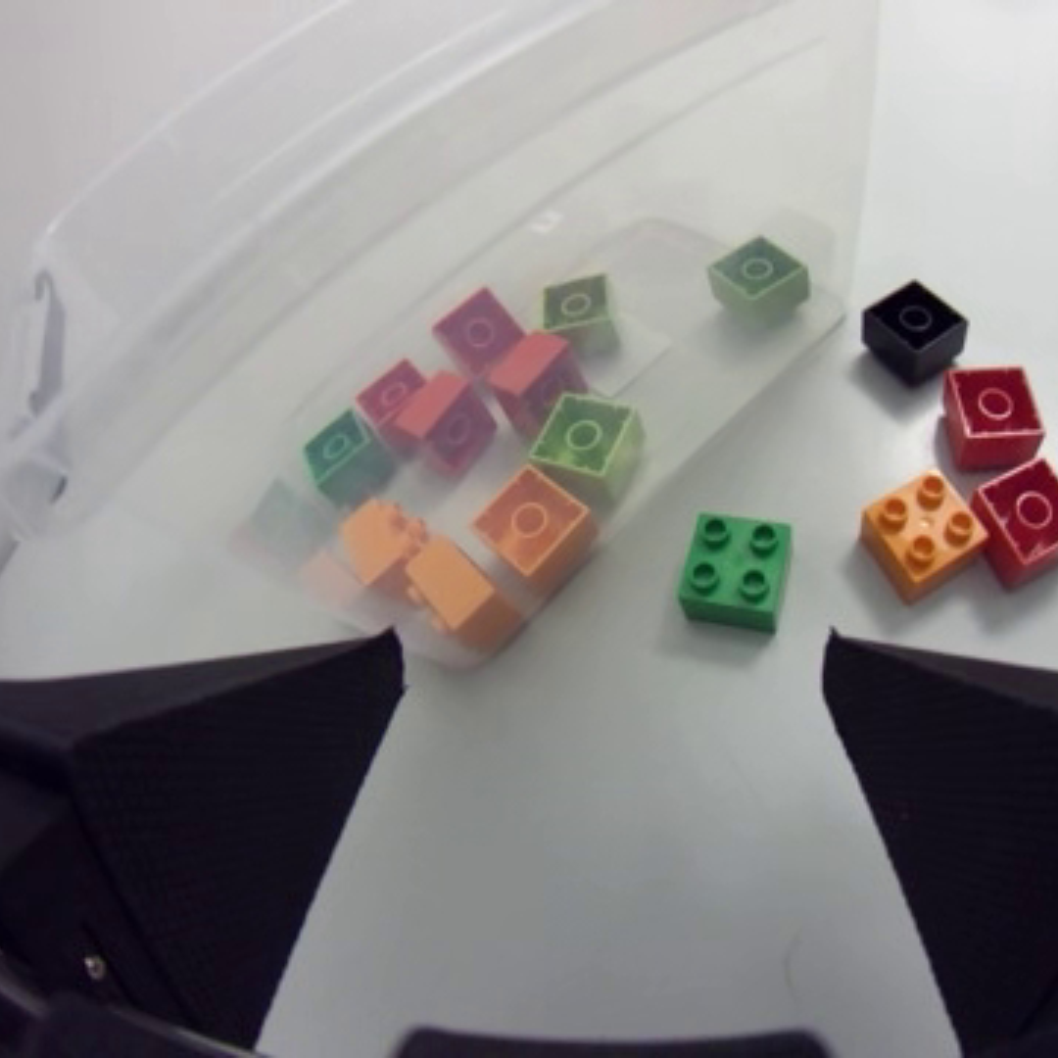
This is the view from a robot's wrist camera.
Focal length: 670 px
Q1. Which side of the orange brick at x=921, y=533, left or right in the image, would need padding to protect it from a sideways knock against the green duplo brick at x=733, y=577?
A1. Left.

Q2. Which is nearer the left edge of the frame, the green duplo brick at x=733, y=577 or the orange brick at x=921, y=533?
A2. The green duplo brick.

